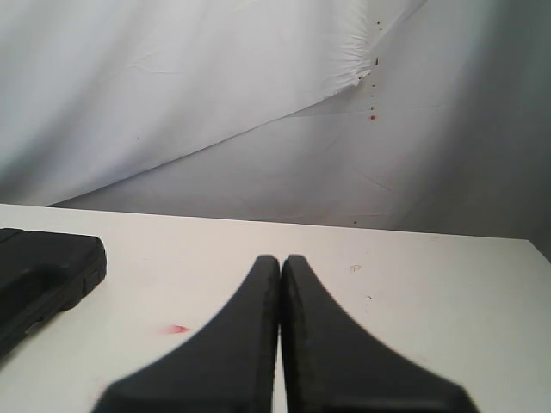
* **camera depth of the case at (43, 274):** 47 centimetres
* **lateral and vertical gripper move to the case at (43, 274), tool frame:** 25 centimetres left and 18 centimetres down
